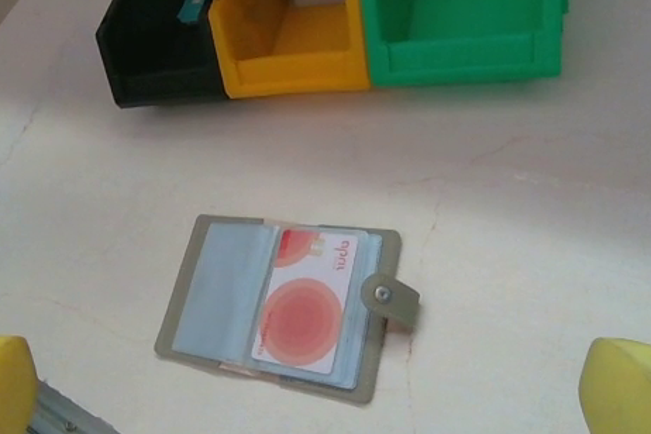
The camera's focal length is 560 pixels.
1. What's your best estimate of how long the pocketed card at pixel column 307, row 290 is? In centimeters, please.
8.4
